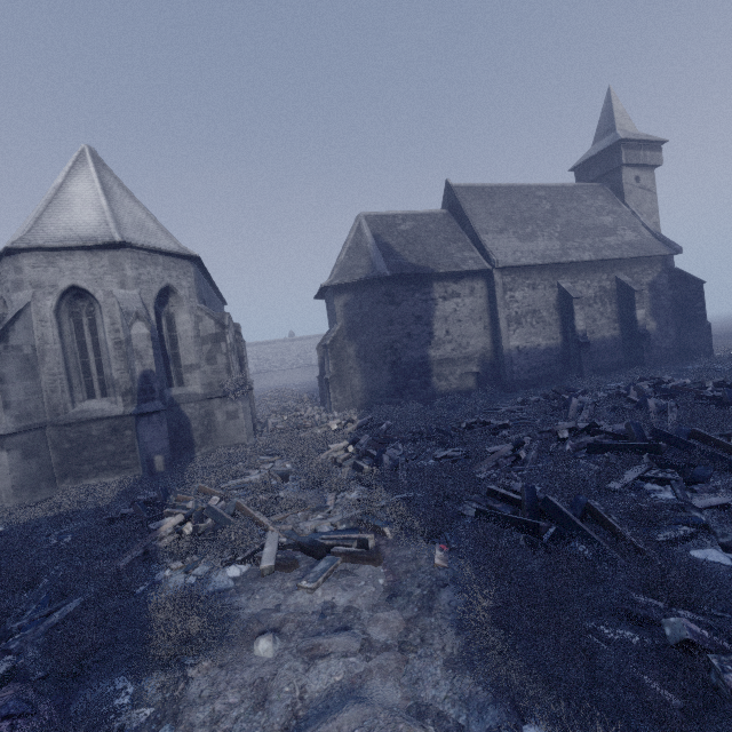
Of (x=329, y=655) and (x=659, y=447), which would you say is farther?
(x=659, y=447)

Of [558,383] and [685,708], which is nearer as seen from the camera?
[685,708]

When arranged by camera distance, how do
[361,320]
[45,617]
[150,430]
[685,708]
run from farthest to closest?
1. [361,320]
2. [150,430]
3. [45,617]
4. [685,708]

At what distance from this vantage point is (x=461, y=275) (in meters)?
20.3

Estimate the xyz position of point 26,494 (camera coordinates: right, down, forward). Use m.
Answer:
(-9.35, 3.55, 10.09)

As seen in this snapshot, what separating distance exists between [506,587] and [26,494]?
12.5 meters

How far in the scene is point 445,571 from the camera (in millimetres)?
4883

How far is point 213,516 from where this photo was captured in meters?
6.91

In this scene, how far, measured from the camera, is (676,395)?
12.1 metres

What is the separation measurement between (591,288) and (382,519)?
21574 millimetres

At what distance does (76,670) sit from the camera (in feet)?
12.3

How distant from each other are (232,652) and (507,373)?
62.2 ft

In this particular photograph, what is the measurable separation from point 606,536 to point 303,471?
20.7ft

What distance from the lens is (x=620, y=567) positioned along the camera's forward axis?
409 cm

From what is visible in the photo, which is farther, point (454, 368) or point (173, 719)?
point (454, 368)

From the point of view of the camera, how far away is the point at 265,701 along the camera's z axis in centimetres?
339

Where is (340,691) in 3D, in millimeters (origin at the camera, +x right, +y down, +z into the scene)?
(-237, 3001, 3375)

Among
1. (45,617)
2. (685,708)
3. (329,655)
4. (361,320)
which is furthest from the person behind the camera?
(361,320)

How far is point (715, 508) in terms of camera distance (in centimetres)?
541

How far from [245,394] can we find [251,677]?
1047cm

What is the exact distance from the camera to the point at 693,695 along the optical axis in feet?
9.12

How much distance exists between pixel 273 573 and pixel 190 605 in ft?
4.40

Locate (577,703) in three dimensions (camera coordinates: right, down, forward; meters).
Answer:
(1.64, 2.63, 2.85)
